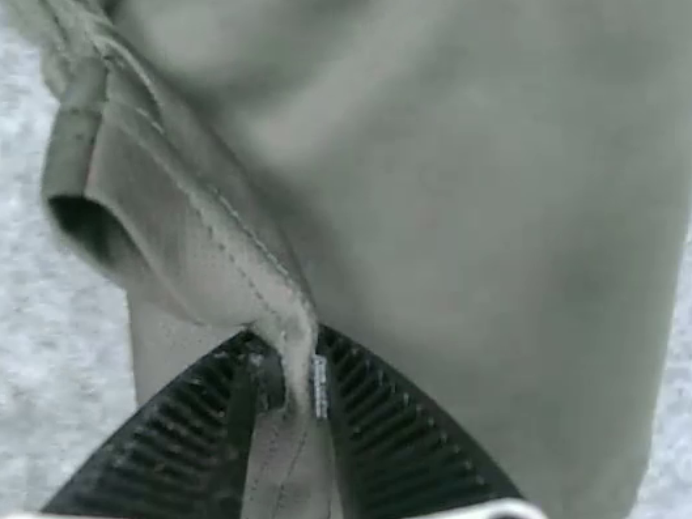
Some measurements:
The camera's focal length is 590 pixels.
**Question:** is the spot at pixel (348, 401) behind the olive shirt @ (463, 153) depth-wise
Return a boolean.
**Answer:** False

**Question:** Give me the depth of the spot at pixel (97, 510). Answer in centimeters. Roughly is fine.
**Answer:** 8

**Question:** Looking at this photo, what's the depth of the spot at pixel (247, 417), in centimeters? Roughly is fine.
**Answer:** 11

